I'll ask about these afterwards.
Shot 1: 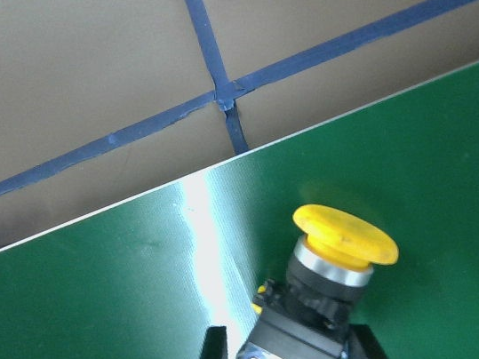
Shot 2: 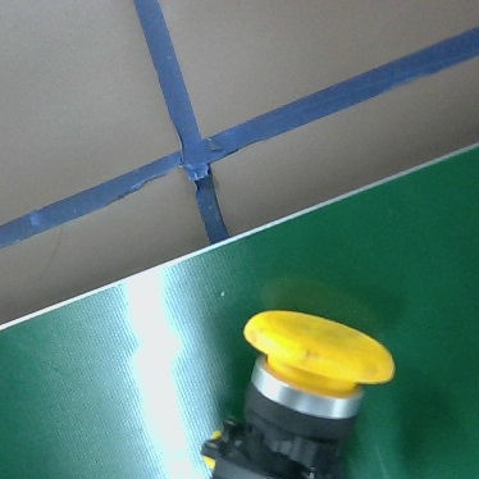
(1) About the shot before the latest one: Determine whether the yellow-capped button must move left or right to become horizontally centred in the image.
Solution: left
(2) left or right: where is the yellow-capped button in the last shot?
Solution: right
